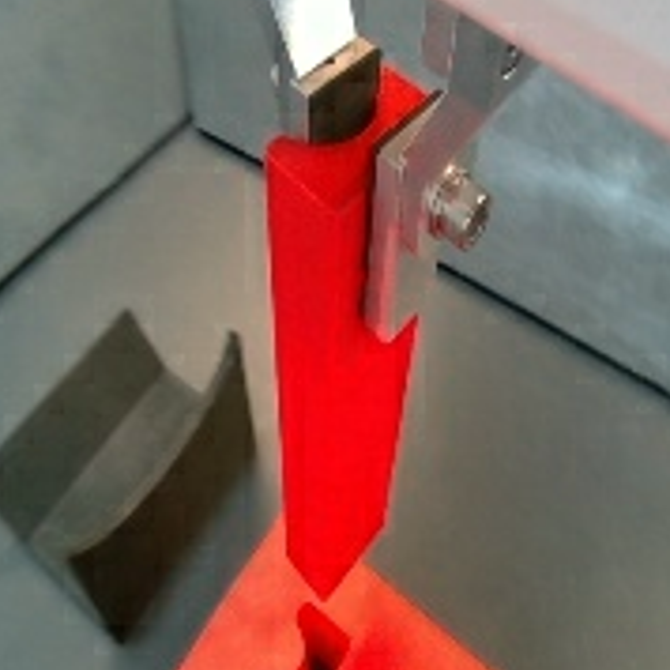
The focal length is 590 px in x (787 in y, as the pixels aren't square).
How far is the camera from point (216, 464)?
1.094 feet

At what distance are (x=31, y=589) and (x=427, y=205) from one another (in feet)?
0.99

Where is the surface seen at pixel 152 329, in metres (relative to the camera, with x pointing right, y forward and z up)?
(-0.130, 0.420, 0.003)

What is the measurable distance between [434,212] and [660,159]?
1.086 ft

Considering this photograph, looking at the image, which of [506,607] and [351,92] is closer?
[351,92]

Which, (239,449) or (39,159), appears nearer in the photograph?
(239,449)

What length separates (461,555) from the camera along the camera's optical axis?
327mm

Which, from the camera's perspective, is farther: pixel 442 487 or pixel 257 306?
pixel 257 306

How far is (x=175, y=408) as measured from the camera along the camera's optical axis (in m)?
0.37

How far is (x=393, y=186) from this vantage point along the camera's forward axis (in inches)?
4.71

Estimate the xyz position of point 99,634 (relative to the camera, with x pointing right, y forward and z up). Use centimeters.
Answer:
(-12.6, 30.5, -12.1)

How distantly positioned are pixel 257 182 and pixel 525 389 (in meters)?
0.26

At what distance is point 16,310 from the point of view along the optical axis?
43.2 centimetres

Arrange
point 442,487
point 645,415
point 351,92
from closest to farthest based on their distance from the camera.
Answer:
point 351,92
point 442,487
point 645,415

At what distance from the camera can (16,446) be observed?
328 millimetres

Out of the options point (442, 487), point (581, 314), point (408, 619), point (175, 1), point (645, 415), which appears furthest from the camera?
point (175, 1)

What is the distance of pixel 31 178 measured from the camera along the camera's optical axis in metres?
0.47

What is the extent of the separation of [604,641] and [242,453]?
0.21 metres

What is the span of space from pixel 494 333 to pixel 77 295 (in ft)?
1.00

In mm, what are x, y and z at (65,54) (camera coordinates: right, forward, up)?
(-219, 484, 171)

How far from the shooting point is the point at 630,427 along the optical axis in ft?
1.22

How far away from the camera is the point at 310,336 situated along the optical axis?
14.9 cm

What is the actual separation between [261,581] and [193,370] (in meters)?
0.16
